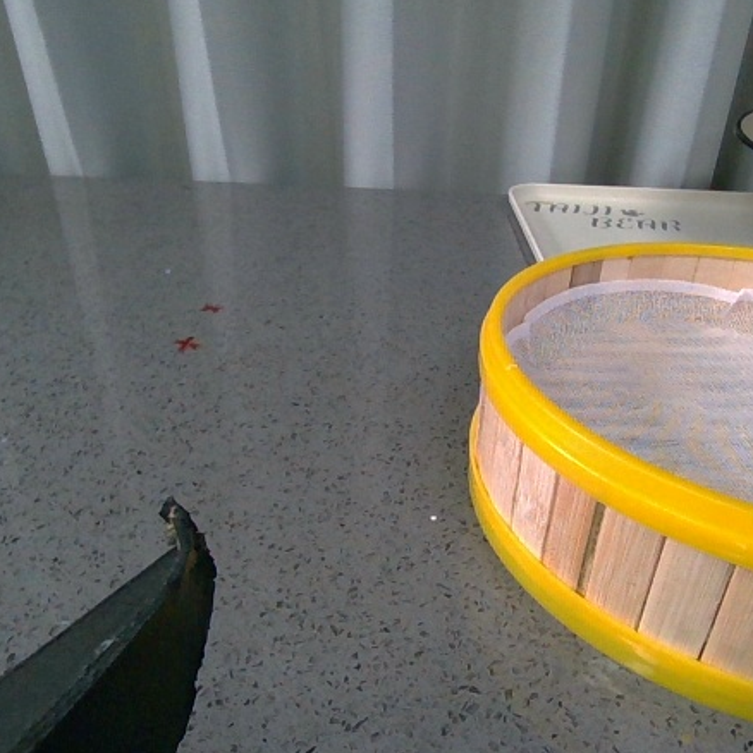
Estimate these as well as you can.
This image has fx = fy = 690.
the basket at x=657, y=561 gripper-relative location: right: 51 mm, then down: 55 mm, then forward: 61 mm
